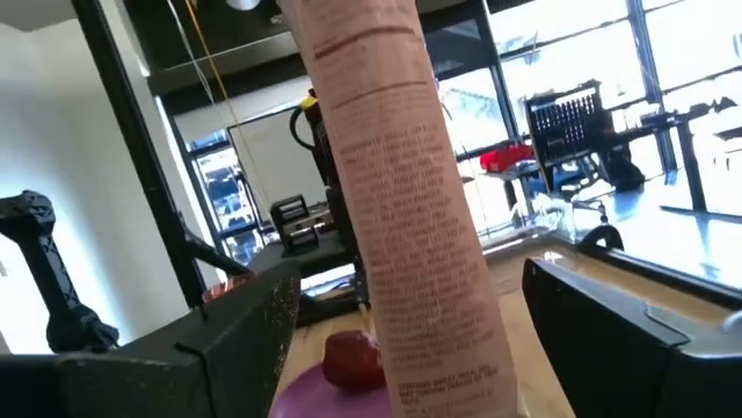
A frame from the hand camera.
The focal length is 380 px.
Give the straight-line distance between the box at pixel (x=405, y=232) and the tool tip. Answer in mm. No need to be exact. 30 mm.
